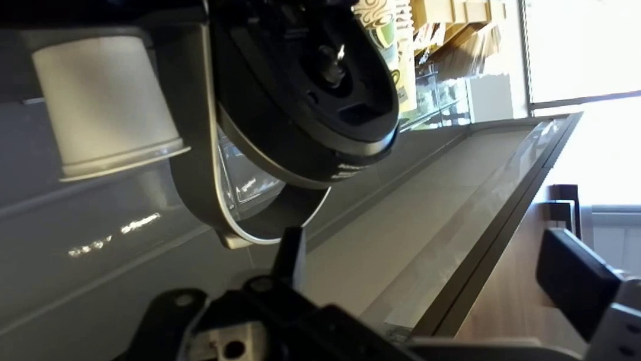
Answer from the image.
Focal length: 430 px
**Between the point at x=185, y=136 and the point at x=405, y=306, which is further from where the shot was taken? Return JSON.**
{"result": "point at x=405, y=306"}

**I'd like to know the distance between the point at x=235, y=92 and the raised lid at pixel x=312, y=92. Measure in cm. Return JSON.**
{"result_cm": 3.4}

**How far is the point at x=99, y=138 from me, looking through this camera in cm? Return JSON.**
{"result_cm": 15.6}

